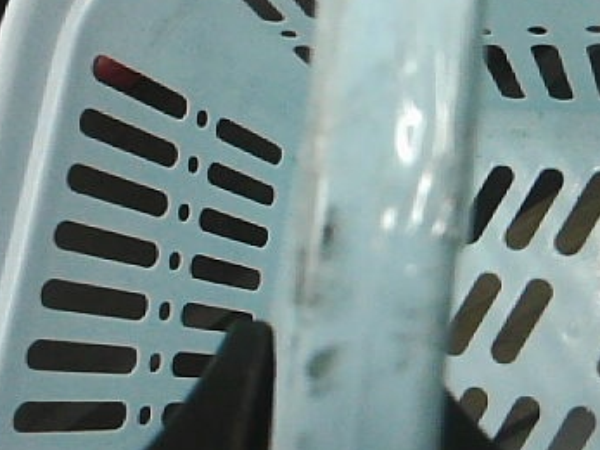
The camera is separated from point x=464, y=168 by 3 in.
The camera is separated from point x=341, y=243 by 3 in.
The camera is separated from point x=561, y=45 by 10 in.
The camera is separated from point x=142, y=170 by 11 in.
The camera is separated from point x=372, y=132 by 3 in.
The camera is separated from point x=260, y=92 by 12 in.
